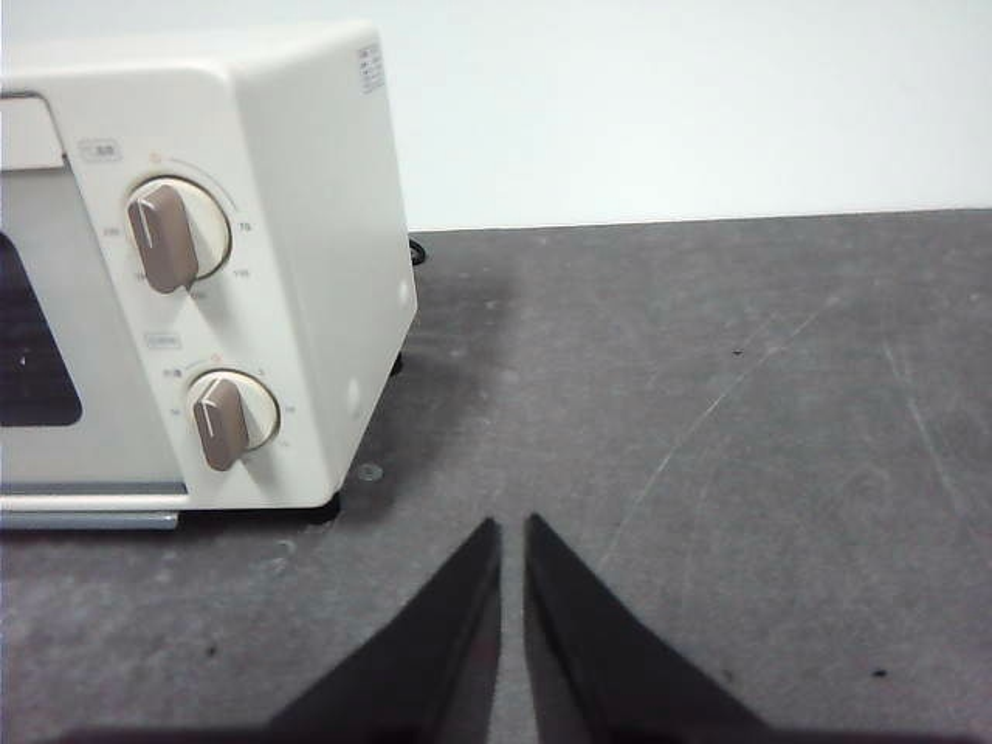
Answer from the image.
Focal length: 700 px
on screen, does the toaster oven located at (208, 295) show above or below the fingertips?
above
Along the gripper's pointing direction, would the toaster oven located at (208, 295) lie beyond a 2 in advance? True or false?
true
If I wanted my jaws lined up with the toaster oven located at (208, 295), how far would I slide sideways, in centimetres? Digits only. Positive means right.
-10.9
